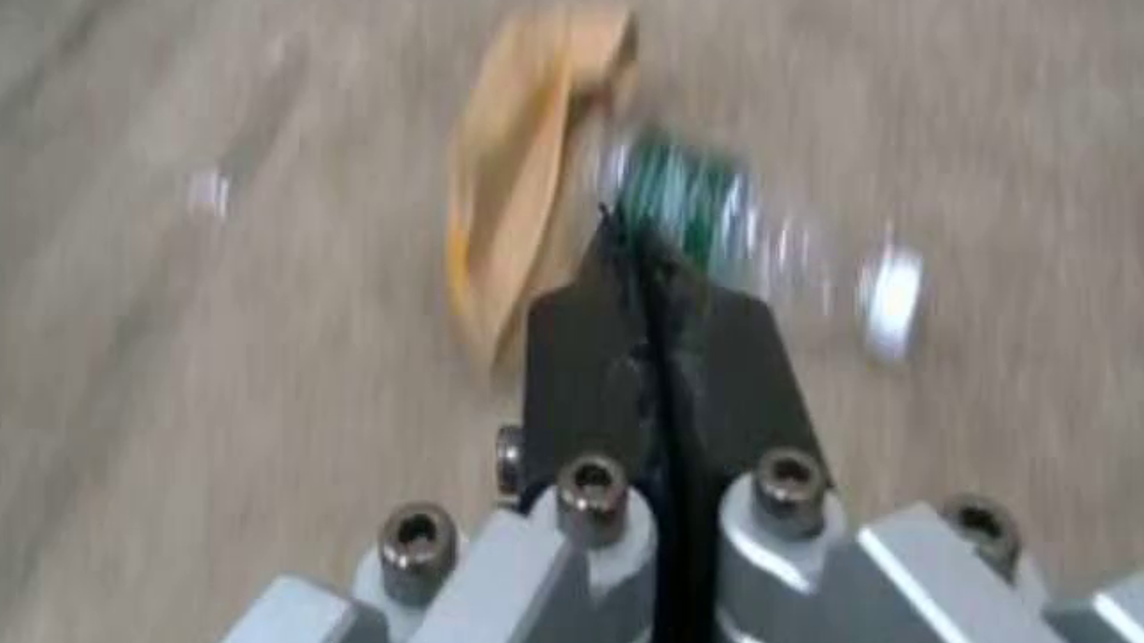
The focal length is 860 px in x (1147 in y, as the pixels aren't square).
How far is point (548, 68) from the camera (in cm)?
50.0
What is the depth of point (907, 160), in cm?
47.9
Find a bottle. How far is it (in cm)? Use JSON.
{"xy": [675, 190], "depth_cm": 42.0}
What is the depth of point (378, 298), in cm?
52.6
